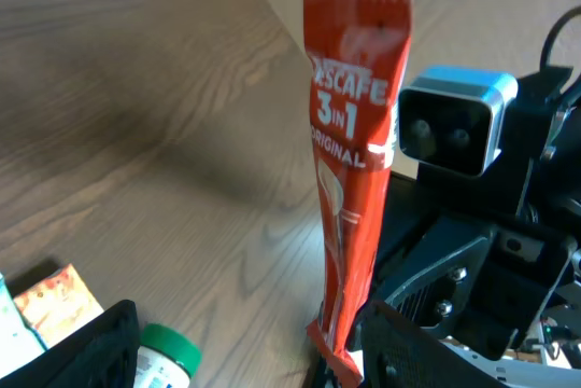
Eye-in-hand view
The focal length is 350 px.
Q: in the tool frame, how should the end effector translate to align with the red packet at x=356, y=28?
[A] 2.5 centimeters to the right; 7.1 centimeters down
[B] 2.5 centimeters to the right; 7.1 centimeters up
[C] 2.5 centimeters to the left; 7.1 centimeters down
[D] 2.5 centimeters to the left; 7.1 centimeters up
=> B
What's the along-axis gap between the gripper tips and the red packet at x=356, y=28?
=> 1.6 centimeters
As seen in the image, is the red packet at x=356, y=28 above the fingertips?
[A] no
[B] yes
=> B
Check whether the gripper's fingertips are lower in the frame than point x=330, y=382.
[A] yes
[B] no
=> B
